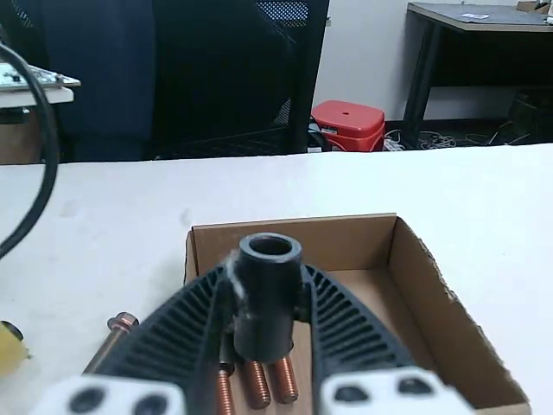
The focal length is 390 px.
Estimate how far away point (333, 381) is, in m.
0.077
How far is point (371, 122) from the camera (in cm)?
124.0
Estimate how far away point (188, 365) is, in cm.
8.5
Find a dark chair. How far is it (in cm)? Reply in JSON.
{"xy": [234, 70], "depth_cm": 55.2}
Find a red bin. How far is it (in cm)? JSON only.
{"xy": [347, 124], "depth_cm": 123.1}
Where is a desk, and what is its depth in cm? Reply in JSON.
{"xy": [484, 17], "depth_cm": 145.0}
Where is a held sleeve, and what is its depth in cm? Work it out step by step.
Position in the image: (263, 303)
Edges: (238, 300), (303, 295)
Span in pixels = √((303 - 238)² + (300 - 295)²) = 65 px
Physical span ≈ 2.1 cm
Distance = focal length · physical span / span in pixels = 390 · 2.1 / 65 = 12.6 cm
